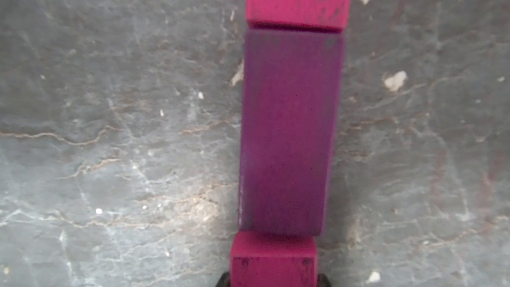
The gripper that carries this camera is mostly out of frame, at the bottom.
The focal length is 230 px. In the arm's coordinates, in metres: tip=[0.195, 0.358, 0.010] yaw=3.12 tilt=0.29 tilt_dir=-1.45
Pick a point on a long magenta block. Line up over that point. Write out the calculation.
Long magenta block: pixel (272, 262)
Going straight down, the gripper lands at: (279, 284)
Offset right in the picture ~ -0.001 m
Offset up in the picture ~ 0.019 m
Picture right, in the arm's axes = (cos(yaw), sin(yaw)) = (cos(3.12), sin(3.12)) = (-1.000, 0.022)
Picture up, in the arm's axes = (-sin(yaw), cos(yaw)) = (-0.022, -1.000)
Move = offset right * picture right + offset up * picture up = -0.001 * (-1.000, 0.022) + 0.019 * (-0.022, -1.000) = (0.001, -0.019) m
Target = tip + move = (0.195, 0.358) + (0.001, -0.019) = (0.196, 0.339) m
Distance to move = sqrt(0.001**2 + (-0.019)**2) = 0.019 m
Lined up before moving (within 0.02 m)? 0.019 < 0.02, so yes
